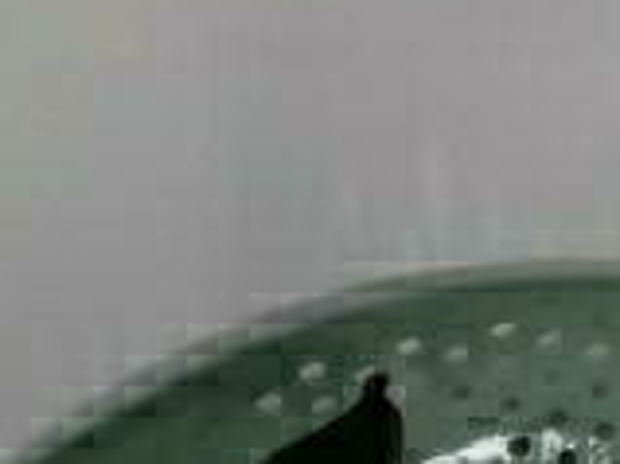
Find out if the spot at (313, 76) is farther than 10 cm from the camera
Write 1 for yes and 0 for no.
1
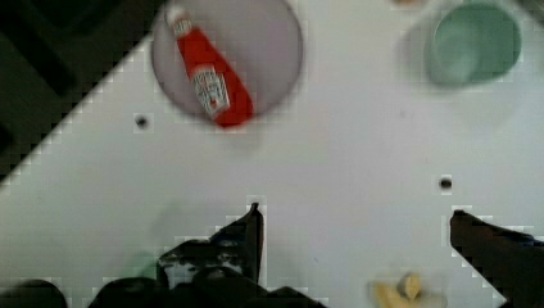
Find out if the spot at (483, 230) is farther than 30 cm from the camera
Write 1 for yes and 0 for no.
0
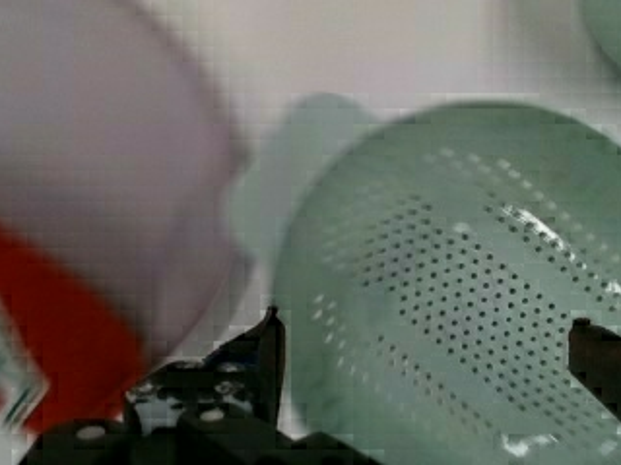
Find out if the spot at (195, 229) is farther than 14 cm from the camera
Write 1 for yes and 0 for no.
1
